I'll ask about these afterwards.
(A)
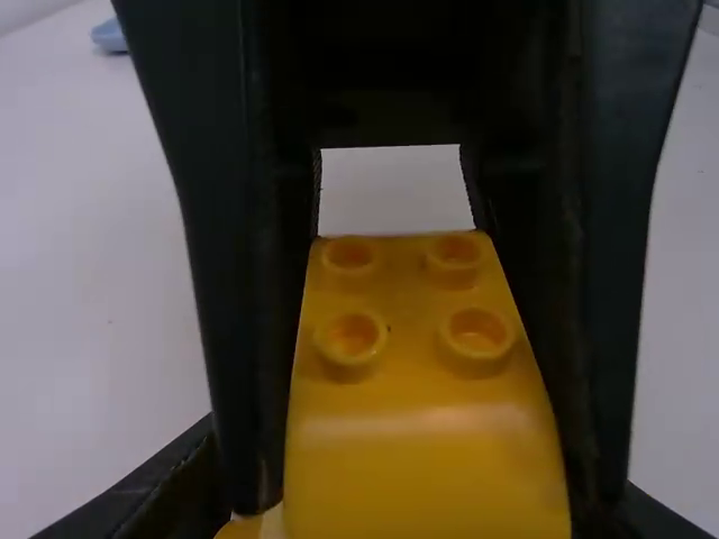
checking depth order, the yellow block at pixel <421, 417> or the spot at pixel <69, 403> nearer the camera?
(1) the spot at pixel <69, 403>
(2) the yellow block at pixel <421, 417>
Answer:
2
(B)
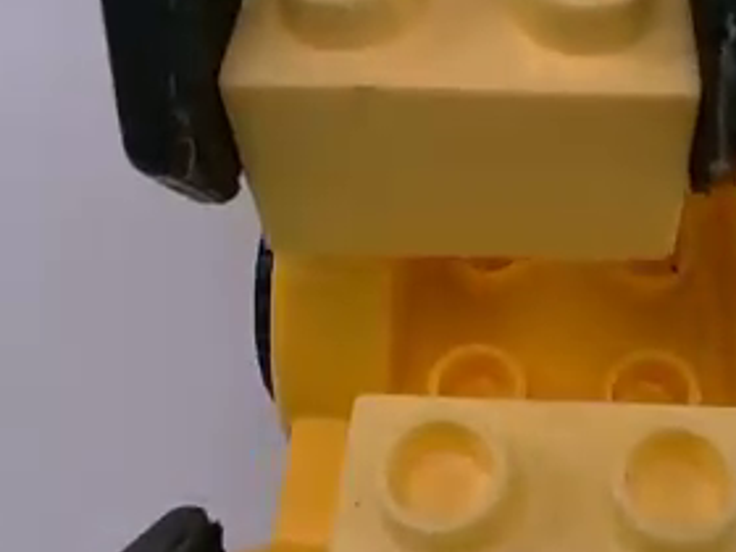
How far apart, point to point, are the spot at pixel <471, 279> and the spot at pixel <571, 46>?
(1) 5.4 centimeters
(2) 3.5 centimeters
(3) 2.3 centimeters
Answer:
2
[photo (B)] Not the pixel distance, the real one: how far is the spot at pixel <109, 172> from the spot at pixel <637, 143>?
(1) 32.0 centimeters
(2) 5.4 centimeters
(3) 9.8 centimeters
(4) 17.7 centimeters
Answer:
3
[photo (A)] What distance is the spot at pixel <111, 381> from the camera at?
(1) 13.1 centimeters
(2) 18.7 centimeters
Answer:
1
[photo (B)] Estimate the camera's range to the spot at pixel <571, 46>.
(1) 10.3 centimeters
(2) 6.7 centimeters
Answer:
2
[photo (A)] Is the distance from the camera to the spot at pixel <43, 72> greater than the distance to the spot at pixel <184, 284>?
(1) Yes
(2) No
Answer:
1
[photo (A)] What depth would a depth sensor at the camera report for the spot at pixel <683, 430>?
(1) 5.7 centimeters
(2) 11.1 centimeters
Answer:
2
